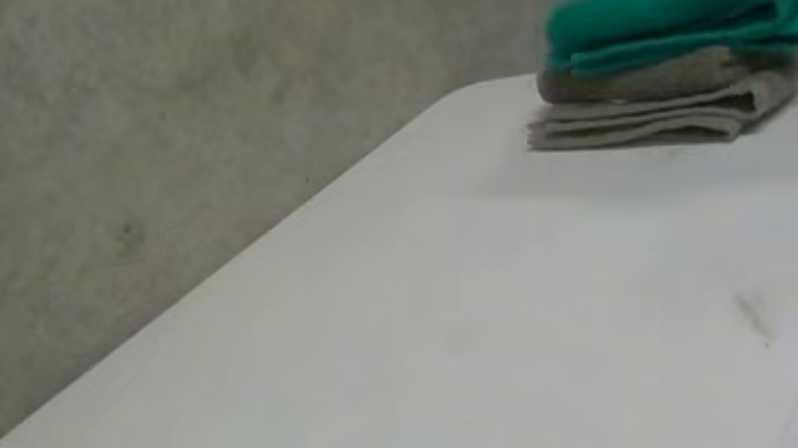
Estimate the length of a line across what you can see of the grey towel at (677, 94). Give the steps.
True span: about 5.8 cm
Edge pixels: (675, 60), (680, 139)
Apparent span = sqrt((680 - 675)^2 + (139 - 60)^2) = 79 px
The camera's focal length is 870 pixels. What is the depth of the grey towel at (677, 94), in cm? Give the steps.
Distance = focal length * true span / apparent span = 870 * 5.8 / 79 = 63.9 cm
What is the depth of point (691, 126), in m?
0.627
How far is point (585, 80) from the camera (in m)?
0.691
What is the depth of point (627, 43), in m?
0.651
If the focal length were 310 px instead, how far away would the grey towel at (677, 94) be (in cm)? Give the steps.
Distance = focal length * true span / apparent span = 310 * 5.8 / 79 = 22.8 cm
